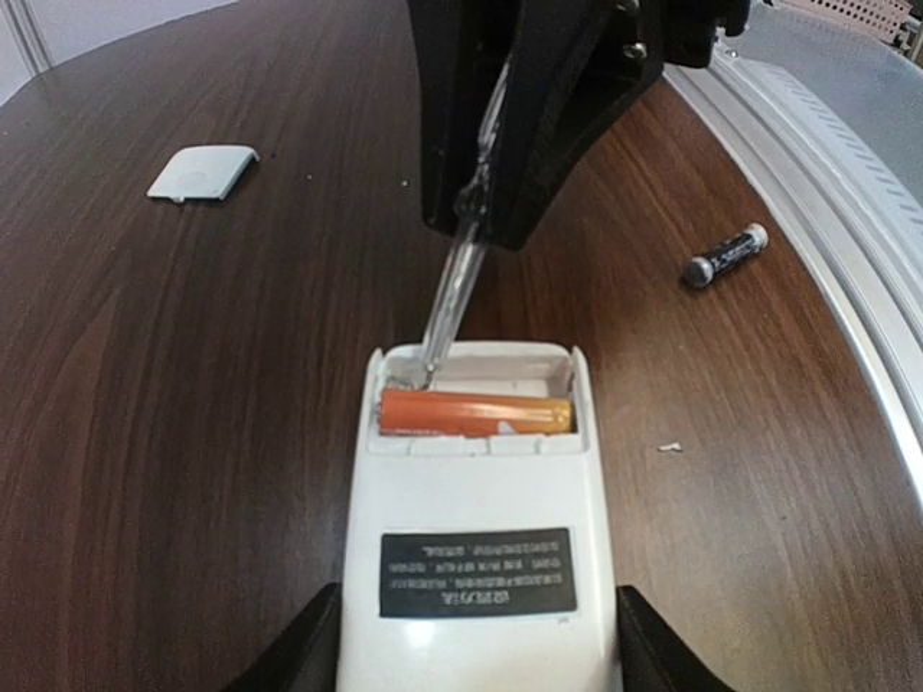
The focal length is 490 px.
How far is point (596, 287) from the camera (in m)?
0.15
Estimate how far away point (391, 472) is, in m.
0.10
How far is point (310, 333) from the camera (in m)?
0.14
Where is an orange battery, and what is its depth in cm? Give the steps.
Pixel: (408, 411)
Edge pixels: (379, 412), (571, 415)
Span in pixels = sqrt((571 - 379)^2 + (415 - 412)^2) = 192 px
True span ≈ 4.4 cm
Distance = focal length * true span / span in pixels = 490 * 4.4 / 192 = 11.2 cm
